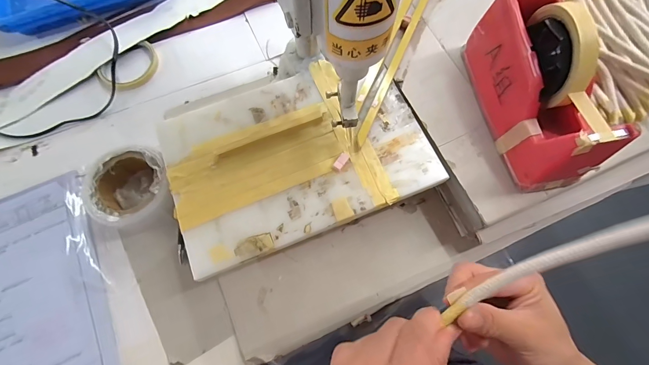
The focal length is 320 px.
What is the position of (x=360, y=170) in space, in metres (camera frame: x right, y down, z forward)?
(0.041, -0.014, 0.371)

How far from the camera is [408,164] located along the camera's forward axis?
37.2 cm

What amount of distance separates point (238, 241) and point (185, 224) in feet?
0.21

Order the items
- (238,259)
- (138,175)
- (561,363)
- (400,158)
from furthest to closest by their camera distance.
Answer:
(138,175)
(400,158)
(238,259)
(561,363)

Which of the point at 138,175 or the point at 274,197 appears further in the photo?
the point at 138,175

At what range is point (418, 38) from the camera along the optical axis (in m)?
0.43

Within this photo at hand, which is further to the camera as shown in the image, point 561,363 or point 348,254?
point 348,254

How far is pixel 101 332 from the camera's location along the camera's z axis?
0.37 m

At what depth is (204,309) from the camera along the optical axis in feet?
1.24

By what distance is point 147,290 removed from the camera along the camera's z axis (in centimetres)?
38.6

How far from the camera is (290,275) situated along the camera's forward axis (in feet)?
1.28

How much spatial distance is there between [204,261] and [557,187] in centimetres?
39.0

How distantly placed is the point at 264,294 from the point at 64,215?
27.9 centimetres

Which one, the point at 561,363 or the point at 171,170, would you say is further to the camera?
the point at 171,170

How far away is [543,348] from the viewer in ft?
0.81

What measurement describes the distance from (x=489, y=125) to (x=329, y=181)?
20.1 centimetres

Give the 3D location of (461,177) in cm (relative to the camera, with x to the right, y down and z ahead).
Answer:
(15.5, -0.5, 36.4)

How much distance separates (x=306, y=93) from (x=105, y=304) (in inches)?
13.65

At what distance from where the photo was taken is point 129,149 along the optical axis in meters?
0.40

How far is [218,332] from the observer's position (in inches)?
14.54

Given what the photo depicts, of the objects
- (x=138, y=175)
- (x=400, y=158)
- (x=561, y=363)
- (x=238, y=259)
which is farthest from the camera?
(x=138, y=175)

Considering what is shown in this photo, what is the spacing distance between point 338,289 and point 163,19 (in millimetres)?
480

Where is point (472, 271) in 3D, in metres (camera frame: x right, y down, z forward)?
(0.128, 0.077, 0.279)
